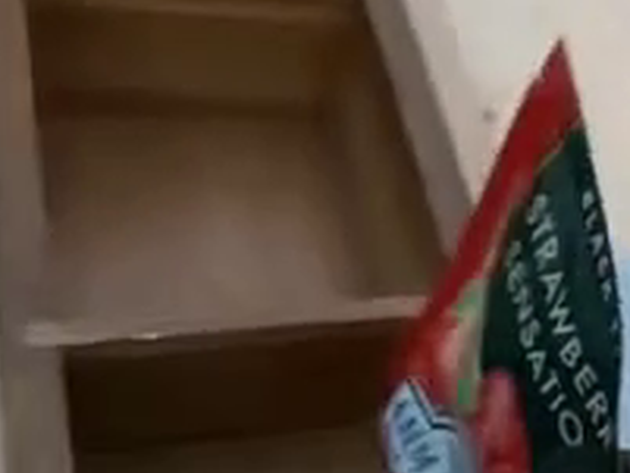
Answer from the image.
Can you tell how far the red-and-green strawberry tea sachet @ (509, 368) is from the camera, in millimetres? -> 118 mm
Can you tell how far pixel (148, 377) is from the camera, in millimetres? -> 163 mm
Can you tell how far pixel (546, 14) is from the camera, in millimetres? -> 299 mm
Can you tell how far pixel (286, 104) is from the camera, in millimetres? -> 239 mm
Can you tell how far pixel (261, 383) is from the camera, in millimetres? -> 174 mm
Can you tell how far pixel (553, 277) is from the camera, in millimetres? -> 114 mm
